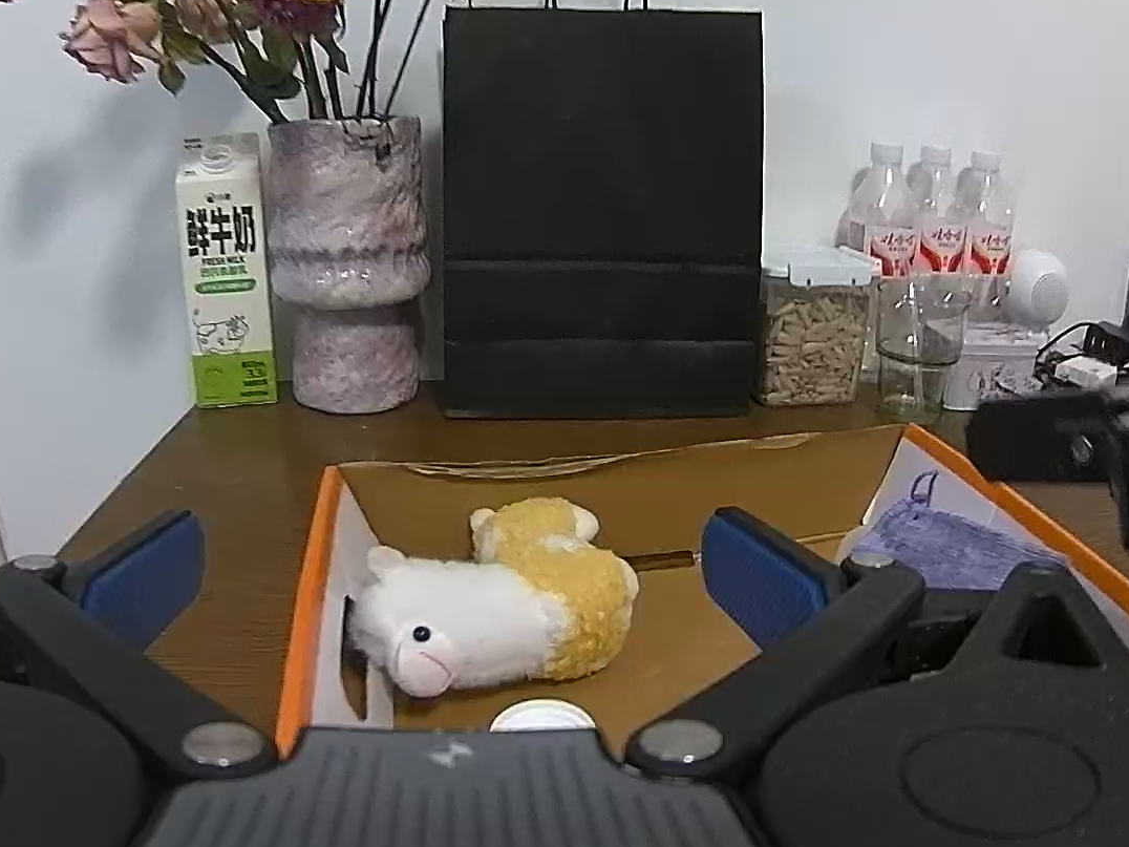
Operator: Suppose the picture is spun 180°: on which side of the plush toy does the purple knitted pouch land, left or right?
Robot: left
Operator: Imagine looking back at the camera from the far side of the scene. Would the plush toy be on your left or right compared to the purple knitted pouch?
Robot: right
